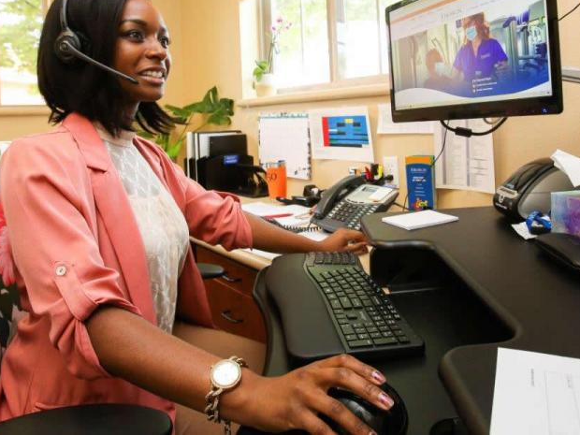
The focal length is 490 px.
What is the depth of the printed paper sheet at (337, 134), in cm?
191.4
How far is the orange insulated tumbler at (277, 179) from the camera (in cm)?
216.0
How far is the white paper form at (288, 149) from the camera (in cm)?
219.9
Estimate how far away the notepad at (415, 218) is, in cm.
104.0
